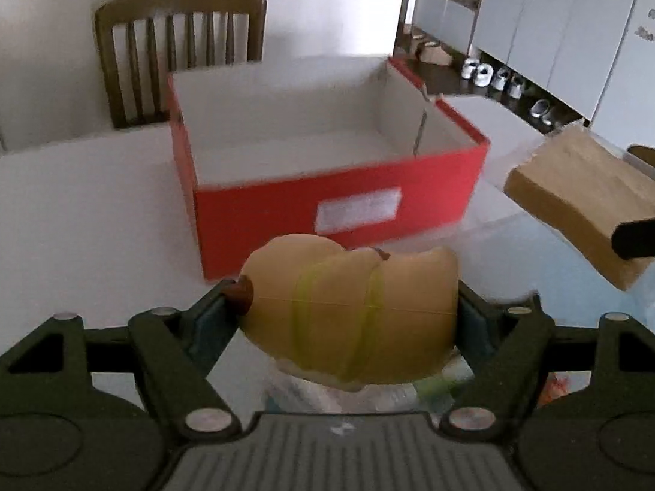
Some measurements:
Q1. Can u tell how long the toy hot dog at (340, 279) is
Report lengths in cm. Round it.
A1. Approximately 6 cm.

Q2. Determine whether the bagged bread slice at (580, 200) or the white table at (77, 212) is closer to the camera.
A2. The bagged bread slice is closest.

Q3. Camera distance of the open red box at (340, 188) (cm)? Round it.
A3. About 37 cm.

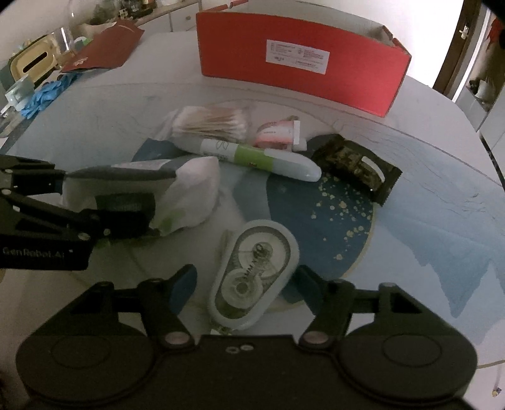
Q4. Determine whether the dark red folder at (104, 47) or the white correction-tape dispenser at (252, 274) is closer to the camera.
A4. The white correction-tape dispenser is closest.

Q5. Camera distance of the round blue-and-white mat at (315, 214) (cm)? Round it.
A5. About 19 cm.

